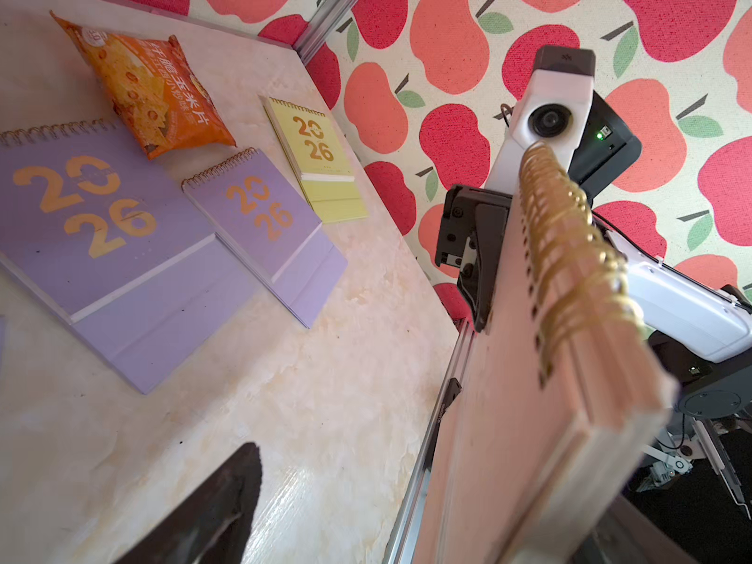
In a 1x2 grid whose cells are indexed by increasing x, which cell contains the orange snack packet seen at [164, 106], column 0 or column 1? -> Column 0.
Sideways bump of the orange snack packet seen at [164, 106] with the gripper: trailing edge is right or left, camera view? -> Right.
